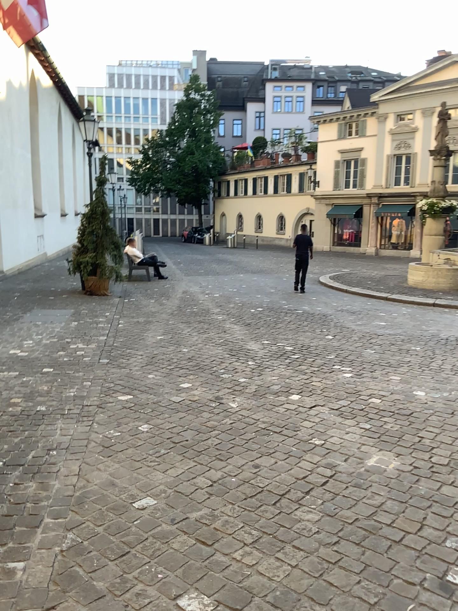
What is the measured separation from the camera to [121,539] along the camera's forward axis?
7.00ft

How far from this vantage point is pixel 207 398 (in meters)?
4.06

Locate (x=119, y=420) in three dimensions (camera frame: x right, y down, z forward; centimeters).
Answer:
(-76, 85, 355)

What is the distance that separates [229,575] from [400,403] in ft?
7.98

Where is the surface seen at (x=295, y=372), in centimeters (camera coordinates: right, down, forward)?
(64, 70, 481)

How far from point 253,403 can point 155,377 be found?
109 centimetres

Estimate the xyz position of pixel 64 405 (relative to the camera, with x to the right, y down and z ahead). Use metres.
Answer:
(-1.23, 0.81, 3.82)

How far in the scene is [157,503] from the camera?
7.97 feet

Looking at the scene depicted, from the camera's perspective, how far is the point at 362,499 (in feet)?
8.18

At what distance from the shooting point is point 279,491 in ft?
8.40

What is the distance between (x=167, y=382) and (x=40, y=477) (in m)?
1.87

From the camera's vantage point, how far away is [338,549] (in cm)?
209

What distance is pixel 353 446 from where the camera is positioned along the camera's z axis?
3135 mm

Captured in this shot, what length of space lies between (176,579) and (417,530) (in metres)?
1.08

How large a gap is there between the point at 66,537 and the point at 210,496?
69cm

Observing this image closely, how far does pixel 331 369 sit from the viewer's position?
4887 mm

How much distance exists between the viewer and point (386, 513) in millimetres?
2365
